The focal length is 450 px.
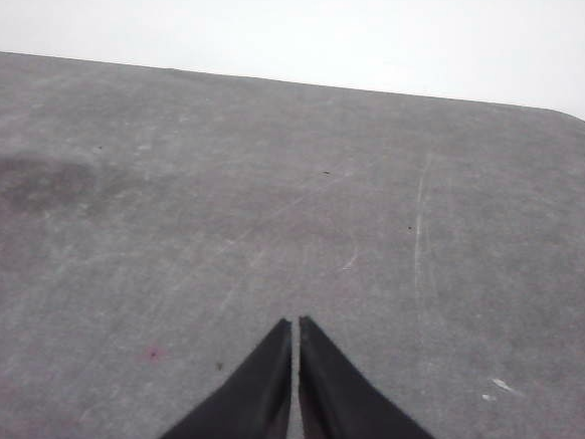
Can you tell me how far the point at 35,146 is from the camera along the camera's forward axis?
44.3cm

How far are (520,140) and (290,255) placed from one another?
39.1 cm

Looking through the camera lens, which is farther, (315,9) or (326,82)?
(326,82)

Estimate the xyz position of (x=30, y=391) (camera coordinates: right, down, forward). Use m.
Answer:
(-0.129, 0.085, 0.224)

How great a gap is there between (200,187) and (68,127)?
0.19 metres

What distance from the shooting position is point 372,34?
2.137 feet

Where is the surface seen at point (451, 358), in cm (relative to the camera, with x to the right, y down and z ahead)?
(9.3, 8.1, 26.5)

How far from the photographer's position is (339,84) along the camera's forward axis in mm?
693

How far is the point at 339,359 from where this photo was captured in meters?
0.10

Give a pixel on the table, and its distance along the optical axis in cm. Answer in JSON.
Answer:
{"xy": [417, 237], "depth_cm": 36.8}

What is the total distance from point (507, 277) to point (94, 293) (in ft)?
0.93

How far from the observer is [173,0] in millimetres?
647

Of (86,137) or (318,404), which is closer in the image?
(318,404)

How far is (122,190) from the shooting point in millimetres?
389

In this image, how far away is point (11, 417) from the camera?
21.2cm

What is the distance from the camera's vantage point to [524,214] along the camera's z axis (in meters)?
0.41

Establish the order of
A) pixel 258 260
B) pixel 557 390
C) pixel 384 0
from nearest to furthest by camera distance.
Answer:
pixel 557 390, pixel 258 260, pixel 384 0

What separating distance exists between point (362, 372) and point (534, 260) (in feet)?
0.62
